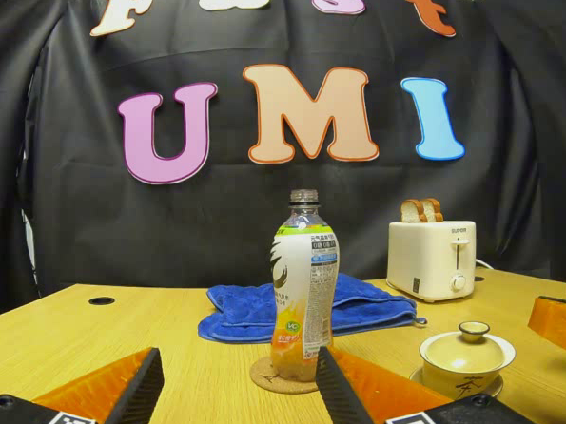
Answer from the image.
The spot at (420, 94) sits 78.2 cm from the camera.
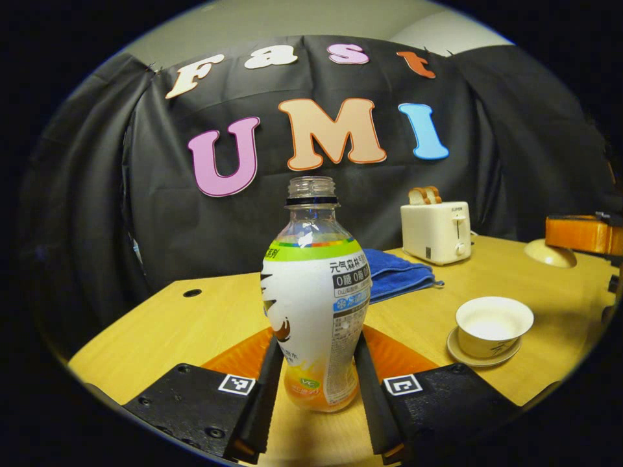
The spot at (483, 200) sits 67.8 cm from the camera.
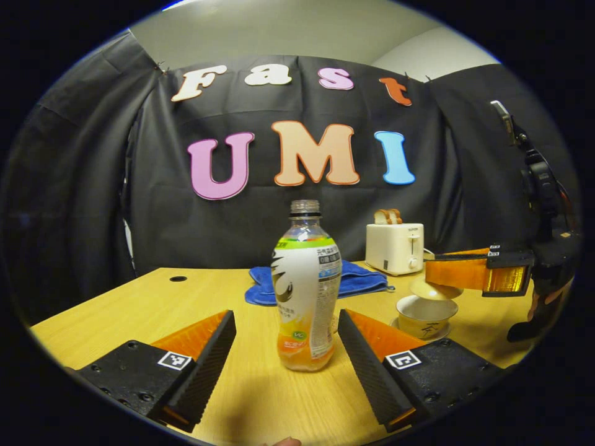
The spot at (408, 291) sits 38.0 cm from the camera.
